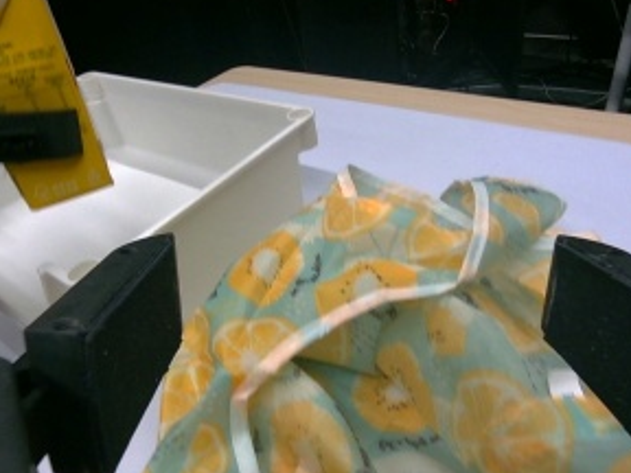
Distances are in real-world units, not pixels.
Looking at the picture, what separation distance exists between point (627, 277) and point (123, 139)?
0.509m

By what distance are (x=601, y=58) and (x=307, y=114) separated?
194.6 centimetres

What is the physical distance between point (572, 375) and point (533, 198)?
0.370 feet

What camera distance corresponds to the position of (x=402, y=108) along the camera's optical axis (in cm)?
50.0

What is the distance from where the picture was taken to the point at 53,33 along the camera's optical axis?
0.214 m

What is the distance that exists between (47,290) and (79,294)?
0.189 m

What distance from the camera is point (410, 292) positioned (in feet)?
0.672

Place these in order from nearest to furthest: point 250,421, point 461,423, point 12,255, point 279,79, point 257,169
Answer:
point 461,423
point 250,421
point 257,169
point 12,255
point 279,79

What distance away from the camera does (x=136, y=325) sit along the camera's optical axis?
77 mm

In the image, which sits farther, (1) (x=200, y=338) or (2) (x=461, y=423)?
(1) (x=200, y=338)

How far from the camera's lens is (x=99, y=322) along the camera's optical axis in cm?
6.6

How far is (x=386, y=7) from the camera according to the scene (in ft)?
5.077

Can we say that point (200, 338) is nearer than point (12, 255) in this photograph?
Yes

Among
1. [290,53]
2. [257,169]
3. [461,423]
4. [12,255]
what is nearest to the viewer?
[461,423]

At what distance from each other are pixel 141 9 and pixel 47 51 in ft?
4.583

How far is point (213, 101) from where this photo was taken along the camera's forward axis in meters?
0.384

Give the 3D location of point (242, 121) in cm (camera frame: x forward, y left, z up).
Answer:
(37.4, 5.8, 9.1)

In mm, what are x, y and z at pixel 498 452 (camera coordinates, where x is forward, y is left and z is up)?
(151, -58, -69)

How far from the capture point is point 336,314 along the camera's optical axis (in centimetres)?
21.1

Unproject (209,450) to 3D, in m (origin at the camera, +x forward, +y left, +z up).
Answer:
(0.195, 0.043, -0.087)

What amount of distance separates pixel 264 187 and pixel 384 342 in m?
0.135

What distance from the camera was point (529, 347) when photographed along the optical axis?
0.170m

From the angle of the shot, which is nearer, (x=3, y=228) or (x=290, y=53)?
(x=3, y=228)
